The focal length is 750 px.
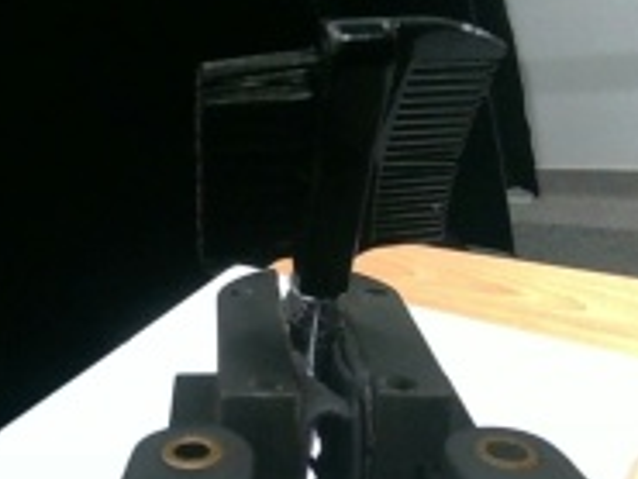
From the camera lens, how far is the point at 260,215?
0.296 ft

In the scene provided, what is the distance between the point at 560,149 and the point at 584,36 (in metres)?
0.272

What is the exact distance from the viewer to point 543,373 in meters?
0.418

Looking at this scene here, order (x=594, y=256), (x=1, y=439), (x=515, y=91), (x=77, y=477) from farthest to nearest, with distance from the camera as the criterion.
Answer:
(x=515, y=91), (x=594, y=256), (x=1, y=439), (x=77, y=477)

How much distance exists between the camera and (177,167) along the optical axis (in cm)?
130.6

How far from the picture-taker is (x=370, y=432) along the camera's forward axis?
7.8 centimetres

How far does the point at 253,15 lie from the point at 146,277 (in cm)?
50.4

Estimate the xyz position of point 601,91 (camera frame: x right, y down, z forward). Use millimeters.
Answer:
(592, -310, 1697)

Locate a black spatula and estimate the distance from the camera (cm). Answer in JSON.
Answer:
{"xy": [350, 132], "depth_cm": 8.2}

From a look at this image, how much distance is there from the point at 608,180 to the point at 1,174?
1.310 meters

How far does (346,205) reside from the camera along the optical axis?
0.283 ft

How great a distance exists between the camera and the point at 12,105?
1.102 meters

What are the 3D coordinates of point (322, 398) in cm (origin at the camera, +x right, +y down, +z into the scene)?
(0.0, 1.9, 8.9)

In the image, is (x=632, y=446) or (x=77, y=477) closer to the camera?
(x=632, y=446)

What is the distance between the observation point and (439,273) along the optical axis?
581 millimetres

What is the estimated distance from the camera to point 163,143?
1283mm

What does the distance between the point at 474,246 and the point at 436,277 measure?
2.886ft

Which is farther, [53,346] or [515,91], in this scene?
[515,91]
